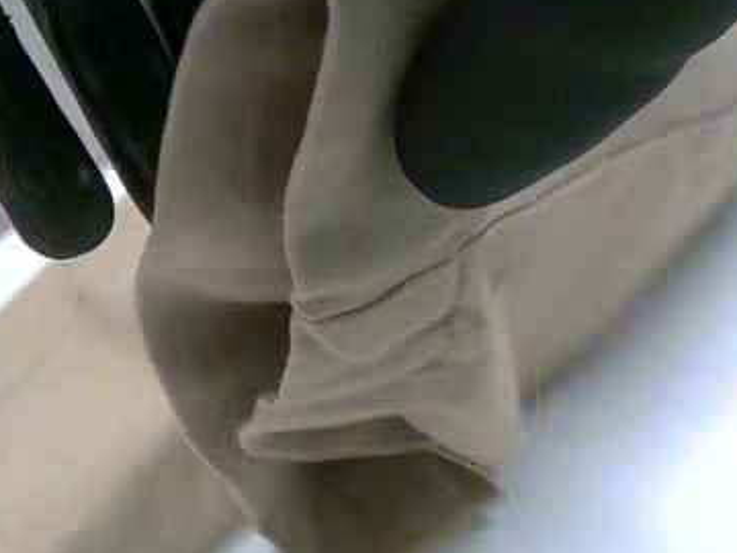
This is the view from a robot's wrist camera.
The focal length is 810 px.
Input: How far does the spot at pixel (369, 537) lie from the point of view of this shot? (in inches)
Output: 10.9in
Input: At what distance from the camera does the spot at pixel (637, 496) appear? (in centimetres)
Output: 26.3cm
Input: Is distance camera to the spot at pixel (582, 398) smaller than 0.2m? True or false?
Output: false
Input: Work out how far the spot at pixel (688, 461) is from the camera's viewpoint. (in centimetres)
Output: 26.8cm
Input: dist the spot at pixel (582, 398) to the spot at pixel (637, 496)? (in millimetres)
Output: 45mm
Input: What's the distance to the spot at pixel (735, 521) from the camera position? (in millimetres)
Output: 249mm
